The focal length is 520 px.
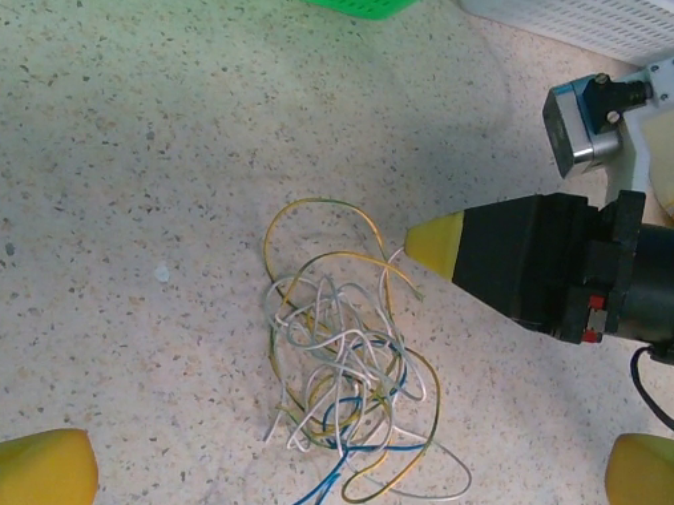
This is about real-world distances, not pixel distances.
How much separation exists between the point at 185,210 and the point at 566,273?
0.186 meters

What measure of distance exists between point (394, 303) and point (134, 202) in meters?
0.158

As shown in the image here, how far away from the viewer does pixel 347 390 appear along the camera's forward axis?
0.937 ft

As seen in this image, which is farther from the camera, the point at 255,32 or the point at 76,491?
the point at 255,32

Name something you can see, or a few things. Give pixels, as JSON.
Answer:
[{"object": "cables", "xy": [342, 366]}]

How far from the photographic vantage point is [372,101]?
0.348 meters

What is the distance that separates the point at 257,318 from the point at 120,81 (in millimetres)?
138

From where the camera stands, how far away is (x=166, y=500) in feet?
0.740

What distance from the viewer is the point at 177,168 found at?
0.266 meters

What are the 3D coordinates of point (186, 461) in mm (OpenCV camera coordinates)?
(-69, 96, 234)

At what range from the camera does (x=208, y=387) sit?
0.810 ft

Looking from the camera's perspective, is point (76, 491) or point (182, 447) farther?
point (182, 447)

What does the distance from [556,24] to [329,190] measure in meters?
0.275

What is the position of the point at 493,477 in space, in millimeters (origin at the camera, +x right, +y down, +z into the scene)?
(100, 144, 323)

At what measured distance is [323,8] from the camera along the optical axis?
34.5 cm

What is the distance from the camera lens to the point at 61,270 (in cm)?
22.7

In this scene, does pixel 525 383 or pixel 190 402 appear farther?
pixel 525 383

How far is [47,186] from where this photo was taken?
233 millimetres
